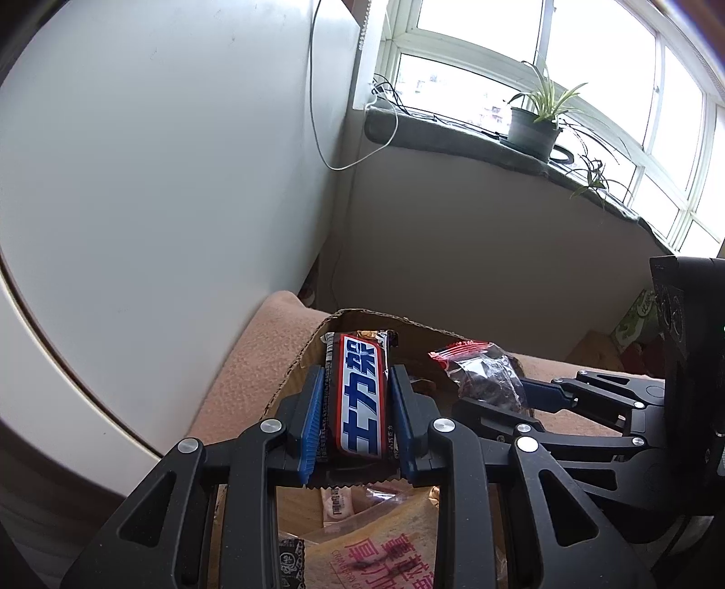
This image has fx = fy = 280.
**Question:** Which has the larger depth value, the spot at pixel (351,453) or the spot at pixel (458,447)?
**Answer:** spot at pixel (351,453)

**Question:** Give the pixel coordinates of a stiff chocolate bar. Answer NOT_FOUND if you can't see it.
**Answer:** (358,399)

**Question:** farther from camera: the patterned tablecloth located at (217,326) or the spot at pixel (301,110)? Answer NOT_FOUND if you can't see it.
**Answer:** NOT_FOUND

**Question:** Estimate, in the real 3D scene, the distance from the spot at pixel (157,350) to the spot at pixel (559,162). [mm] No need to be exact. Number only.
**Answer:** 1400

